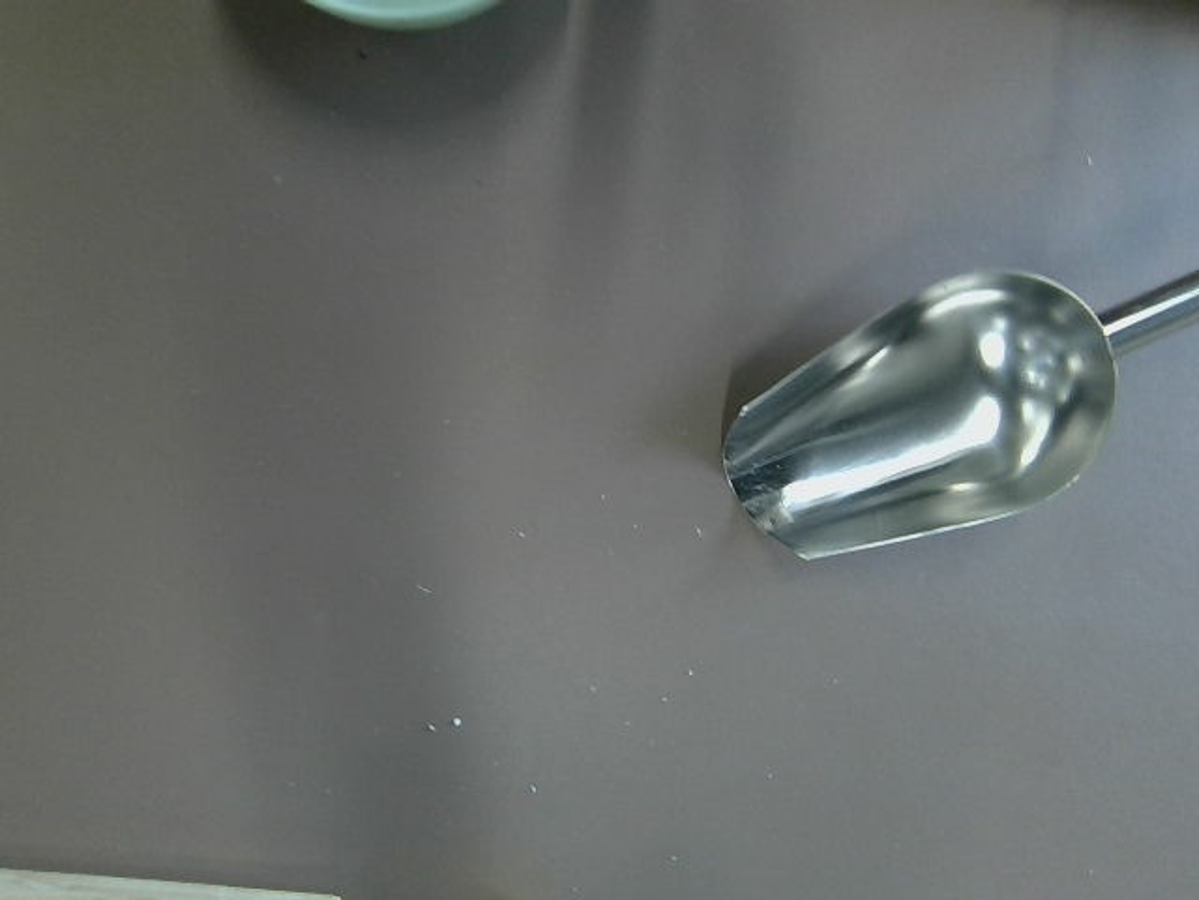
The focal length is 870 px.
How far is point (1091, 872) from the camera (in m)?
0.40
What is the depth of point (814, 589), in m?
0.38
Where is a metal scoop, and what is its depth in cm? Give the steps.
Location: (950, 413)
Edges: (918, 295), (1033, 503)
Apparent size = √((1033 - 918)² + (503 - 295)²) = 238 px
True size ≈ 9.8 cm
Depth = focal length · true size / apparent size = 870 · 9.8 / 238 = 35.8 cm
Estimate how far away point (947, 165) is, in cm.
35.7
